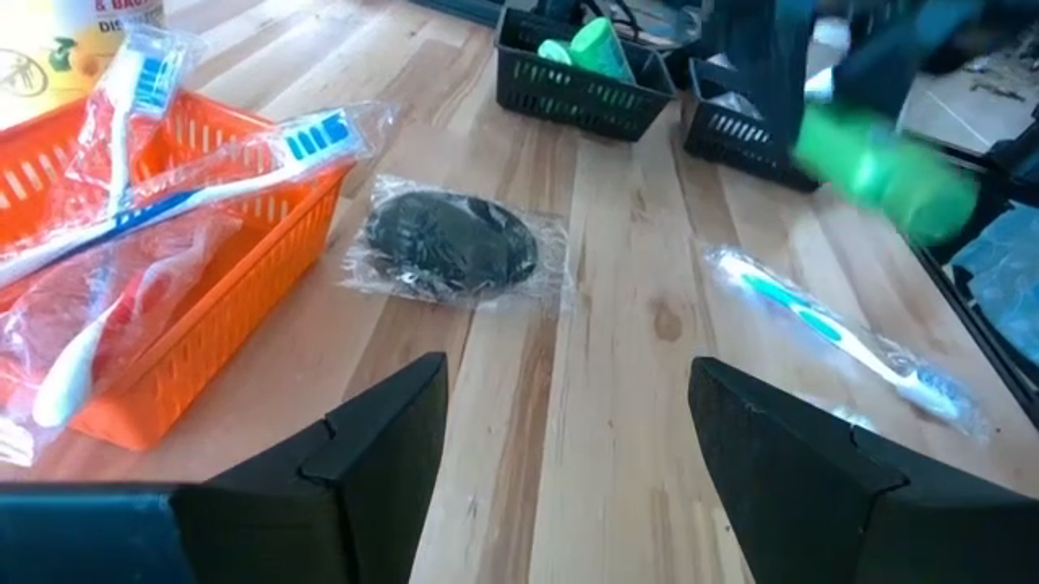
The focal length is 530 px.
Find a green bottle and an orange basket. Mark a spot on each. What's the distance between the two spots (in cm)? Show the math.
Green bottle: pixel (893, 177), depth ≈ 18.3 cm
Orange basket: pixel (262, 260), depth ≈ 19.8 cm
Gap in the image plane ≈ 23.1 cm
Depth gap = 19.8 - 18.3 = 1.5 cm
Distance = sqrt(gap in the image plane^2 + depth gap^2) = sqrt(23.1^2 + 1.5^2) = 23.1 cm
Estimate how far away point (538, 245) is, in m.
0.33
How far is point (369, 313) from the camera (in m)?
0.26
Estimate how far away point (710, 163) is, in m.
0.49
